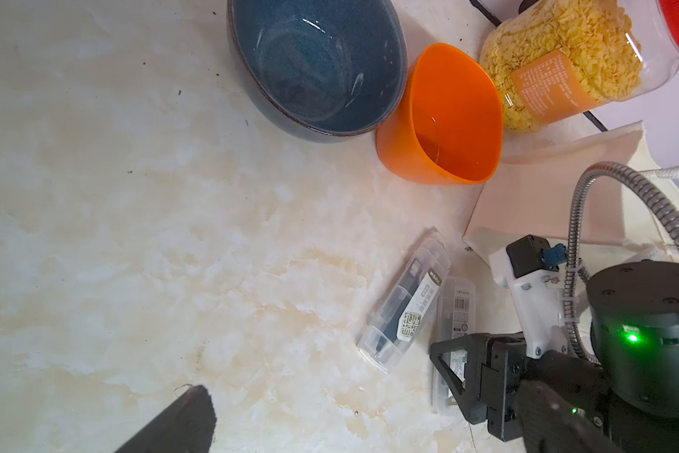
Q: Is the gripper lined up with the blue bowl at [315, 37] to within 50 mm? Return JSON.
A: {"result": false}
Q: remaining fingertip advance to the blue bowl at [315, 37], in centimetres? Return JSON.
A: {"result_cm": 26.5}
